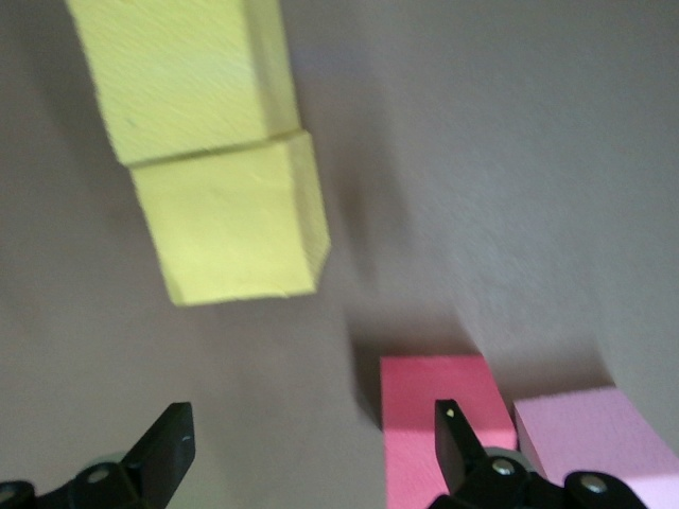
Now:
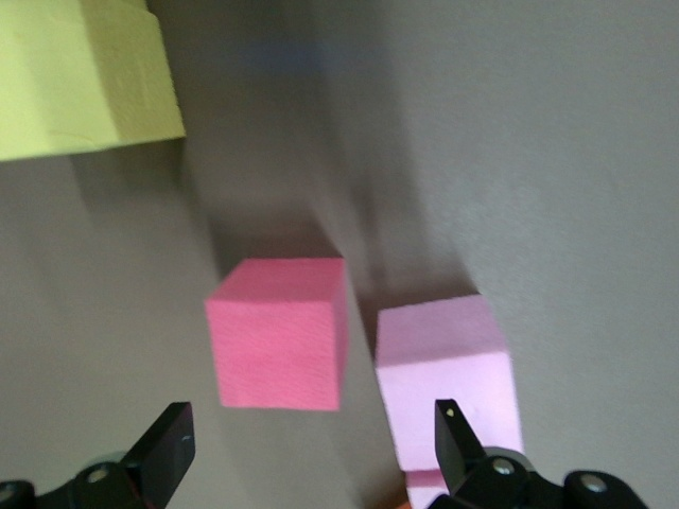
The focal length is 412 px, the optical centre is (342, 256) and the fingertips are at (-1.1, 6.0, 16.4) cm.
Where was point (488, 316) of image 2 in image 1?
[640, 420]
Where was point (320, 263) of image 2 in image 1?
[462, 361]
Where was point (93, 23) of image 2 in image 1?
[294, 176]
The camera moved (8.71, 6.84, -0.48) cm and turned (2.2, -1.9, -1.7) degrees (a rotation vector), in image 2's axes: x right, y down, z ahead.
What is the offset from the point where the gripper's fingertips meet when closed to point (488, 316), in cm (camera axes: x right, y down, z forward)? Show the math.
Match in image 1: (640, 420)
Lens distortion: small
Without the rotation = (640, 420) rotated by (-2.2, 1.9, 1.7) degrees = (661, 452)
Disparity in x = 661 - 488 = 173 px
Pixels from centre = 661 - 342 = 319 px
Depth = (focal length * move right - pixels from centre * move ahead) / disparity = (412 * 8.71 - 319 * (-0.48)) / 173 = (3588.52 - (-153.12)) / 173 = 3741.64 / 173 = 21.6 cm
Right of the camera = (x - centre x) * depth / focal length = (488 - 342) * 21.6 / 412 = 7.7 cm
Down from the camera = (y - centre y) * depth / focal length = (316 - 256) * 21.6 / 412 = 3.1 cm
From the fingertips = (right, down, depth) - fingertips = (7.7, 3.1, 21.6) - (-1.1, 6.0, 16.4) = (8.8, -2.9, 5.2) cm
Between the fingers? no
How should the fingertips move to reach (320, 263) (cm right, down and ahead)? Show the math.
Match in image 1: (462, 361)
Lens distortion: small
Without the rotation = (462, 361) rotated by (-2.2, 1.9, 1.7) degrees = (475, 383)
Disparity in x = 475 - 320 = 155 px
Pixels from centre = 475 - 342 = 133 px
Depth = (focal length * move right - pixels from centre * move ahead) / disparity = (412 * 8.71 - 133 * (-0.48)) / 155 = (3588.52 - (-63.84)) / 155 = 3652.36 / 155 = 23.6 cm
Right of the camera = (x - centre x) * depth / focal length = (320 - 342) * 23.6 / 412 = -1.3 cm
Down from the camera = (y - centre y) * depth / focal length = (263 - 256) * 23.6 / 412 = 0.4 cm
From the fingertips = (right, down, depth) - fingertips = (-1.3, 0.4, 23.6) - (-1.1, 6.0, 16.4) = (-0.2, -5.6, 7.2) cm
Between the fingers? no
